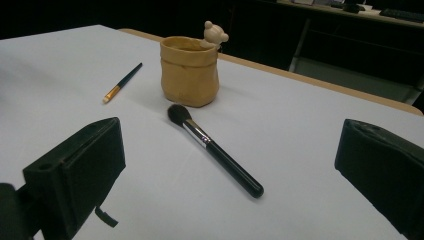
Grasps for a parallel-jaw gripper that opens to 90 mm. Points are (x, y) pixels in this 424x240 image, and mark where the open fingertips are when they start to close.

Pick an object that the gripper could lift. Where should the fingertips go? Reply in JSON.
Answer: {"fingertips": [[196, 154], [220, 142]]}

